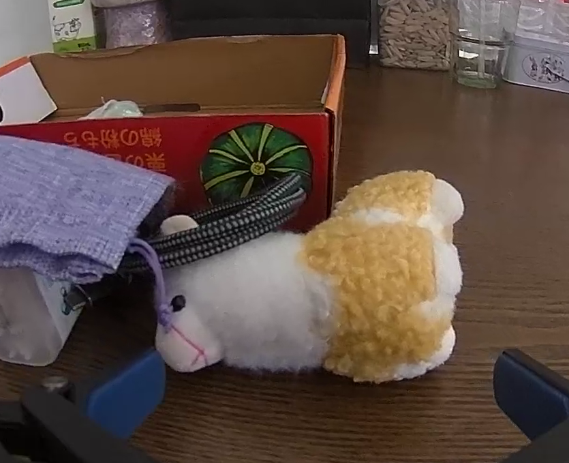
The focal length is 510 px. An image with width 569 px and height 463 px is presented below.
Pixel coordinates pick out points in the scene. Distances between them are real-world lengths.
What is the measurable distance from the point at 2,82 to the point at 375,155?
36.1 centimetres

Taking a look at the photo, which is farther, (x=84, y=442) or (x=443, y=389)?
(x=443, y=389)

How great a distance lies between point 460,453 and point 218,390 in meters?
0.095

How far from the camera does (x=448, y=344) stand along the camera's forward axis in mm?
177

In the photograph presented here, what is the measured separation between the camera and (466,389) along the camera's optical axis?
184 mm

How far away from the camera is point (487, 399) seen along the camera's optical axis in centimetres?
17.7

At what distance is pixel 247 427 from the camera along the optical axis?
0.176 metres

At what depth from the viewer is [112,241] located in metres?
0.169

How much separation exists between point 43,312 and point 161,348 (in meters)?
0.053

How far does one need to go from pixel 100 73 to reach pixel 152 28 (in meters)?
0.233

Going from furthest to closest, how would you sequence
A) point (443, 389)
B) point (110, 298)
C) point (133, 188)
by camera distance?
point (110, 298) > point (133, 188) > point (443, 389)

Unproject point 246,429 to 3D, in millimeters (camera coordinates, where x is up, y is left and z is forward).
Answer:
(-72, 15, 175)

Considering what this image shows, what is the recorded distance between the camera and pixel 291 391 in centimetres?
18.9

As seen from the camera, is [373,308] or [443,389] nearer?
[373,308]

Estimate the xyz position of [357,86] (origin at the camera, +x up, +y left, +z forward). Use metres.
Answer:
(0.162, -0.079, 0.544)

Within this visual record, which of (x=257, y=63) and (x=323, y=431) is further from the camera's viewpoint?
(x=257, y=63)

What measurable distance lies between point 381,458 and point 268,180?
0.153 metres

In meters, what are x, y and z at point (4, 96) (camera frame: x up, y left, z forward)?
(0.129, 0.275, 0.427)

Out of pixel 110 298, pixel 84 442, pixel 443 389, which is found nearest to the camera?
pixel 84 442

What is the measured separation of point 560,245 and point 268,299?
0.621ft

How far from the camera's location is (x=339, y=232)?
0.178 meters

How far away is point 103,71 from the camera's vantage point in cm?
47.3

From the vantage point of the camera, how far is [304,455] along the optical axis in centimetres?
16.4
